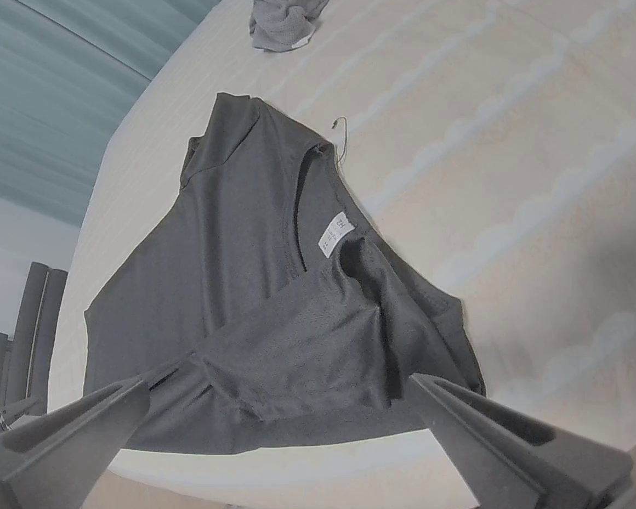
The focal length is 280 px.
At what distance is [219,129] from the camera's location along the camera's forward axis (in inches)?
13.63

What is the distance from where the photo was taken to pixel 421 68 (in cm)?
21.5

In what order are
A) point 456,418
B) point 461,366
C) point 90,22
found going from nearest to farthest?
point 456,418 < point 461,366 < point 90,22

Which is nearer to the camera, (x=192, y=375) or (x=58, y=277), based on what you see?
(x=192, y=375)

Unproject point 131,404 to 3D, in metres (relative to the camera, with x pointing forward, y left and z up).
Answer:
(0.072, 0.057, -0.049)

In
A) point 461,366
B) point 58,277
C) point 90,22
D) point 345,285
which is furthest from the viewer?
point 58,277

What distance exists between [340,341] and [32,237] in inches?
106.41

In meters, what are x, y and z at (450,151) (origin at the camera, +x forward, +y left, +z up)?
(0.184, -0.093, 0.069)

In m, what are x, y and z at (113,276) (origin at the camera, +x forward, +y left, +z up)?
(0.457, 0.389, -0.047)

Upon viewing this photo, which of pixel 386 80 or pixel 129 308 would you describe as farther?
pixel 129 308

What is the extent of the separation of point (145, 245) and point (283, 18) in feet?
1.302

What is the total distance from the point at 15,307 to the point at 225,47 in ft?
7.773

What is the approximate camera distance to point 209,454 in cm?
21.2

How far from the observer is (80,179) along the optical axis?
1.645 meters

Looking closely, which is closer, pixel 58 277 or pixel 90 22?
pixel 90 22

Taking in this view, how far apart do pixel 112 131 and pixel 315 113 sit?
1.885m

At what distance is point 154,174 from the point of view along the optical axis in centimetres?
50.2

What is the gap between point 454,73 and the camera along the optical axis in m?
0.196

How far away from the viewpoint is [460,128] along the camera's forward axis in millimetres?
184

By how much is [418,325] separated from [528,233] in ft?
0.264

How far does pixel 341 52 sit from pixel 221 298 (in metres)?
0.300

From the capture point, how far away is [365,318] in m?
0.175

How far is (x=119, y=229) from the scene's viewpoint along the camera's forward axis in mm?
537
